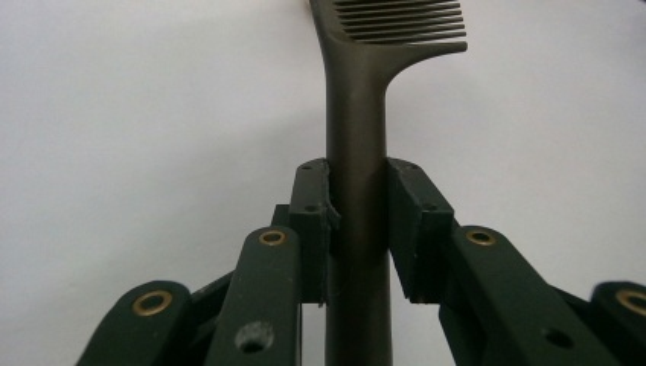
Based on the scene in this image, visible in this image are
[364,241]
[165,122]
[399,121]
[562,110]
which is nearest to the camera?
[364,241]

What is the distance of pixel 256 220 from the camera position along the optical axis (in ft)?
0.544

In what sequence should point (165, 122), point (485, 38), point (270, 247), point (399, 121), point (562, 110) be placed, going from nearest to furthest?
point (270, 247)
point (165, 122)
point (399, 121)
point (562, 110)
point (485, 38)

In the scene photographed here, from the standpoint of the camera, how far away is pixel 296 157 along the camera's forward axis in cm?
19.1

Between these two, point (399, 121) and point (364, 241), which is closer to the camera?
point (364, 241)

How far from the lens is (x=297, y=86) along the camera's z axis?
0.226m

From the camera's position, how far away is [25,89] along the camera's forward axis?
0.609 ft

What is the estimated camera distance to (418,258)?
77 millimetres

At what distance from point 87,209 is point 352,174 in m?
0.136

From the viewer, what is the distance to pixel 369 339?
8.3 cm

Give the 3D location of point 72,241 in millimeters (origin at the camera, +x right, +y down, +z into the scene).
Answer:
(-111, 26, 144)

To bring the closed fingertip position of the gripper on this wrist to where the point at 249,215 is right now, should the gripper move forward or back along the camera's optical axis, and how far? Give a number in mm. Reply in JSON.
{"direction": "forward", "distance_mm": 55}

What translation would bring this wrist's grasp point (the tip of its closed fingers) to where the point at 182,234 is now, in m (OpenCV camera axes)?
(-0.076, 0.022, 0.044)

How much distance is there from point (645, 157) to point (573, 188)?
0.085 m

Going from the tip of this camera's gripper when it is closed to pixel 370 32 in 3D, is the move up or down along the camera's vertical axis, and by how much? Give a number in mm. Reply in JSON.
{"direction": "up", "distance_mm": 44}

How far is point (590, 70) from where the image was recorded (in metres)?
0.305

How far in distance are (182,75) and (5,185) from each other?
0.357 feet

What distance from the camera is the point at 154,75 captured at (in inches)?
8.24

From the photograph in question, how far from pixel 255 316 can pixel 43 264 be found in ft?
0.451

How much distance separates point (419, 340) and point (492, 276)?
10.2cm

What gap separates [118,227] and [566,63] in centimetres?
38.1

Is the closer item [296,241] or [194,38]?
[296,241]

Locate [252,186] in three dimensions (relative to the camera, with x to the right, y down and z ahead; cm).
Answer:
(-3.8, 0.2, 17.6)

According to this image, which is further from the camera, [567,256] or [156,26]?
[156,26]

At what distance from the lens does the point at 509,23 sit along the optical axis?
1.090ft

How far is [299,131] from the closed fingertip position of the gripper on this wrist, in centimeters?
10.1

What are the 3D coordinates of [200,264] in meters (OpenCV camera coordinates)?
(-0.055, 0.037, 0.149)
